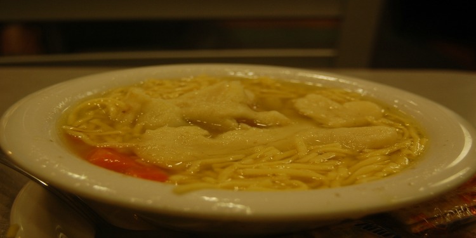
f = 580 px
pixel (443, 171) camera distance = 22.6 cm
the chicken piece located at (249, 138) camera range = 26.9 cm
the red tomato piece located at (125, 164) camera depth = 24.2 cm
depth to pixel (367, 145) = 27.1 cm
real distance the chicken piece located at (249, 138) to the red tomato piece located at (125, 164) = 6.0 cm
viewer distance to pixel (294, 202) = 20.3 cm
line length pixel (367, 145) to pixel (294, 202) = 8.1 cm
